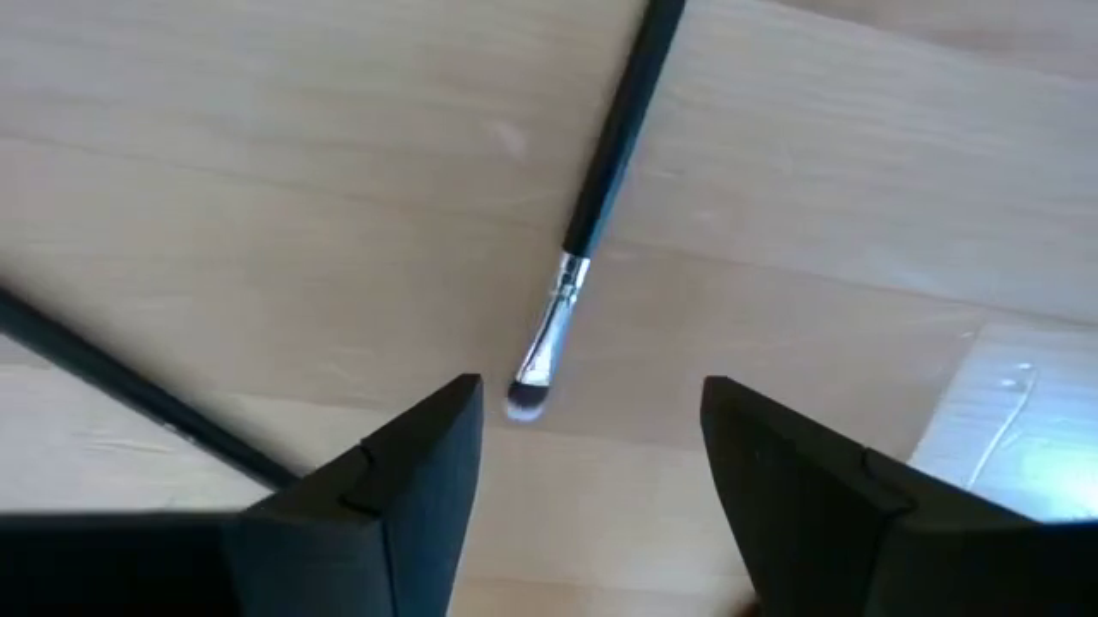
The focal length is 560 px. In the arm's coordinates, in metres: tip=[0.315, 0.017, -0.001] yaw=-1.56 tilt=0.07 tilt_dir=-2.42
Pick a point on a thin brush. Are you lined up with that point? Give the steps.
Thin brush: at (527, 391)
Going straight down, the gripper lands at: (593, 368)
Offset right in the image: about -0.015 m
Offset up in the image: about -0.005 m
Image right, in the arm's axes = (cos(yaw), sin(yaw)) = (cos(-1.56), sin(-1.56)) = (0.011, -1.000)
Image up, in the arm's axes = (-sin(yaw), cos(yaw)) = (1.000, 0.011)
Move = offset right * image right + offset up * image up = -0.015 * (0.011, -1.000) + (-0.005) * (1.000, 0.011) = (-0.005, 0.015) m
Target = tip + move = (0.315, 0.017) + (-0.005, 0.015) = (0.310, 0.032) m
Distance to move = sqrt((-0.005)^2 + 0.015^2) = 0.016 m
Lined up (within 0.02 m)? 0.016 < 0.02, so yes
